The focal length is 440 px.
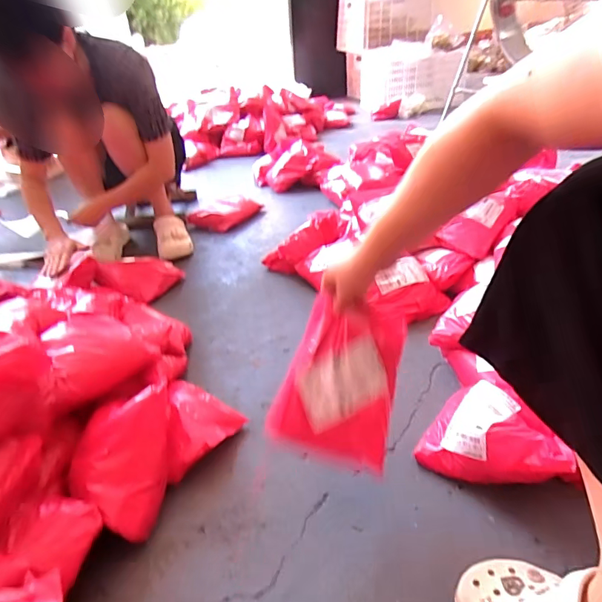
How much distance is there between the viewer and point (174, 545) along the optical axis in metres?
0.609

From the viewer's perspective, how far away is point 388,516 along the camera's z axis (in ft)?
2.095

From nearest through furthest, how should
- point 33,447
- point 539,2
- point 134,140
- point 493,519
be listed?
1. point 33,447
2. point 493,519
3. point 134,140
4. point 539,2

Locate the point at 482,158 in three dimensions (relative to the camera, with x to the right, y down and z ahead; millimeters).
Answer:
(154, -121, 378)

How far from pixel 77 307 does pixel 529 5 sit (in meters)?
2.477

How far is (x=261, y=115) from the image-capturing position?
7.939 feet

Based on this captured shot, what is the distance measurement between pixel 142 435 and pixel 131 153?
87.6cm

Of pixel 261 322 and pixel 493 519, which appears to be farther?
pixel 261 322

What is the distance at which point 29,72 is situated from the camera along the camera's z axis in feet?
3.447

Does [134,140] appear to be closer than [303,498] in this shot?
No

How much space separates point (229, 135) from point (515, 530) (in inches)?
86.37

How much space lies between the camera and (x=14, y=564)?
0.478 metres

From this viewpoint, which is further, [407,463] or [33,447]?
[407,463]

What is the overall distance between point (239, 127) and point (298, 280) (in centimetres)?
149.1

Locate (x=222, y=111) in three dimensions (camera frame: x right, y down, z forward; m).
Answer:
(-0.424, -1.024, 2.406)

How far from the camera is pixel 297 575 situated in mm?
578

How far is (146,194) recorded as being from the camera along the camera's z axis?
1384 mm

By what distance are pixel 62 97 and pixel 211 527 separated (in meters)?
1.067

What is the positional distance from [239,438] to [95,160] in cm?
91.3

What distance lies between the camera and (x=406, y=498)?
65.7cm

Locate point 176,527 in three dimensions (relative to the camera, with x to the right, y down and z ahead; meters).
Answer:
(-0.176, 0.321, 0.629)

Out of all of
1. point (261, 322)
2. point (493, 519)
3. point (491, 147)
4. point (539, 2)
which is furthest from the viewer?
point (539, 2)

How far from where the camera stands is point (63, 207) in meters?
1.345
